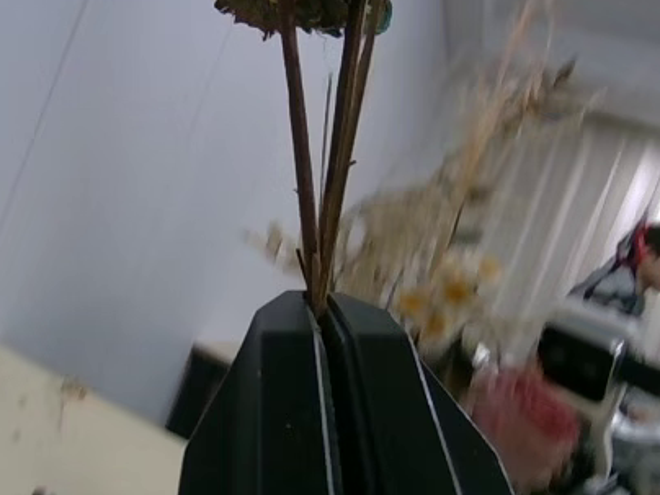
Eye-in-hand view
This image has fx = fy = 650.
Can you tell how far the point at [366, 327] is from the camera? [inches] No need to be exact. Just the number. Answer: 3
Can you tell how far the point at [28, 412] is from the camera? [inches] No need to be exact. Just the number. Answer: 26
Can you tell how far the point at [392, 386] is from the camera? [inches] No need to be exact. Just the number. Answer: 3
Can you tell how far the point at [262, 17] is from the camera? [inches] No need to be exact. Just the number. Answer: 4
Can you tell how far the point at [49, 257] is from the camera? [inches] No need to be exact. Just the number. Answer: 32
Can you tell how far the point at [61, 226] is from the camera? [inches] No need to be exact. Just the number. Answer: 33
